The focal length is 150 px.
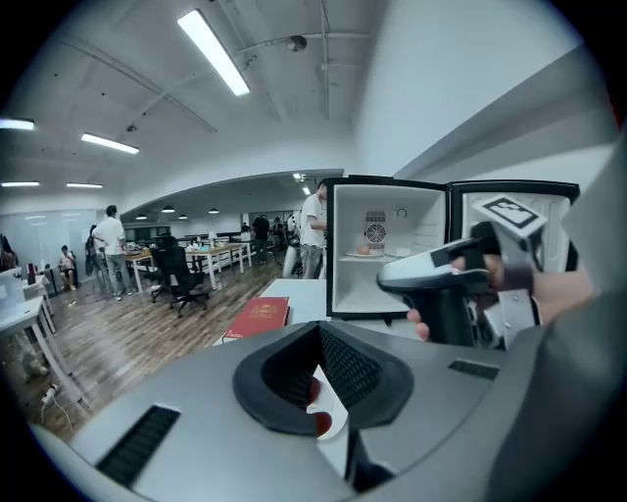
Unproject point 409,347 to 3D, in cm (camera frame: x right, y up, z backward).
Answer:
(5.0, -5.2, -6.2)

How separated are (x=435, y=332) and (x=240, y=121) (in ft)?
12.63

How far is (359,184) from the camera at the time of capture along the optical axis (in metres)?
0.42

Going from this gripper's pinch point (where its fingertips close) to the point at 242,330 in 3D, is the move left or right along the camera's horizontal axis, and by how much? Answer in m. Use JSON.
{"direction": "left", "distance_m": 0.231}

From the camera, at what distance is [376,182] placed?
0.41m

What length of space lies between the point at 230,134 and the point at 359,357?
378.8cm

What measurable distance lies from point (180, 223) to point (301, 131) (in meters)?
4.96

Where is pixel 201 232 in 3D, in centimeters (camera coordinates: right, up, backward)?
(-395.3, 58.3, -435.9)

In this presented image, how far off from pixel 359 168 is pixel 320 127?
3.781 feet

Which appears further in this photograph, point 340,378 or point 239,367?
point 340,378

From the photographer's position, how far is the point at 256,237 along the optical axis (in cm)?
427.0

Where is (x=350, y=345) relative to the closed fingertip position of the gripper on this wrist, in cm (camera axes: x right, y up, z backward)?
(1.1, 0.1, 3.8)

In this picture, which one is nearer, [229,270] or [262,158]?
[262,158]

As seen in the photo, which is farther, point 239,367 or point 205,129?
point 205,129

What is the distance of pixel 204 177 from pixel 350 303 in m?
3.70

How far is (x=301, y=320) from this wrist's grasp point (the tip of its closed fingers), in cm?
48.4

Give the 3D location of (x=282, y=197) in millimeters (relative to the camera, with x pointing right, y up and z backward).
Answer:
(-1069, 1671, -4538)

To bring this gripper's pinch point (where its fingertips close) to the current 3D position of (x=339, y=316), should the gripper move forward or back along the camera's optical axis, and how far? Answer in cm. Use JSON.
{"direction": "forward", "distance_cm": 38.3}

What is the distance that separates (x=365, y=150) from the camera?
158.5cm

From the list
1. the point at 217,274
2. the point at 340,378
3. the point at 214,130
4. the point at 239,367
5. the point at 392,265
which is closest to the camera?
the point at 239,367

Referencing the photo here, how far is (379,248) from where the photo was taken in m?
0.64

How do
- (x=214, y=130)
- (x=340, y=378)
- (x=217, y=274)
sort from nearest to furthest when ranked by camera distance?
(x=340, y=378)
(x=214, y=130)
(x=217, y=274)

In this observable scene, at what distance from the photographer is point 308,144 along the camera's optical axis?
232.1cm

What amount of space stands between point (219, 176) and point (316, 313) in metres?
3.30

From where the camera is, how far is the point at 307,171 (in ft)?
8.15

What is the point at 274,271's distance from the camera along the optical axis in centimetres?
382.1

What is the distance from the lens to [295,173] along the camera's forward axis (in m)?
2.55
